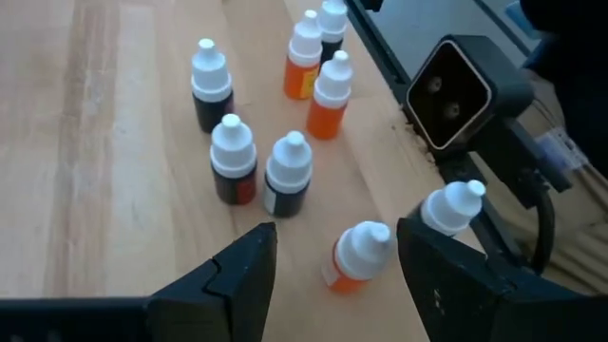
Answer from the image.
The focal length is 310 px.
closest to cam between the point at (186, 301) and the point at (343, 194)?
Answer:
point at (186, 301)
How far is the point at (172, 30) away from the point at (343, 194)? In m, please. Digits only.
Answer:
0.157
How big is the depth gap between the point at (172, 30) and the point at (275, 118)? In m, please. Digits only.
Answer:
0.027
